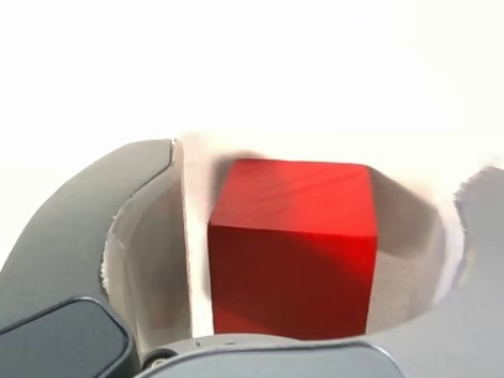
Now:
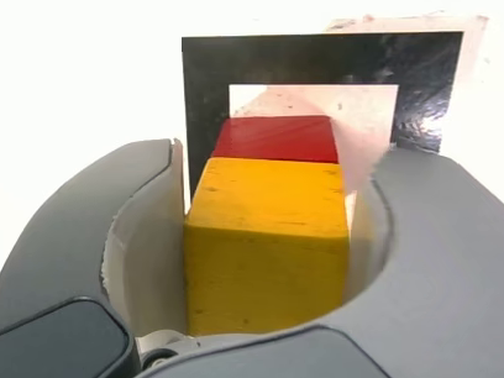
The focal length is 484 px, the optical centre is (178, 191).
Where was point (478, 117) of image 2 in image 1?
out of view
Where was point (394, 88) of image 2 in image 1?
out of view
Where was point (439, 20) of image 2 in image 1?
out of view
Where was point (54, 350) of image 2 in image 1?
on the gripper
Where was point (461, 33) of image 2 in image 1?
out of view
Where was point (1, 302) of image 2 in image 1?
on the gripper
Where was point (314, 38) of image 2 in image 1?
out of view
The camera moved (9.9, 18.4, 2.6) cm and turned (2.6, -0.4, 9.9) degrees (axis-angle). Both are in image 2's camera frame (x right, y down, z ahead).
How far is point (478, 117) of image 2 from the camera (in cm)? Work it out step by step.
In image 1: out of view, so can't triangulate
Estimated depth ~ 17.4 cm
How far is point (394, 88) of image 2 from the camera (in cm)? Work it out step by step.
In image 1: out of view, so can't triangulate
Estimated depth ~ 17.6 cm
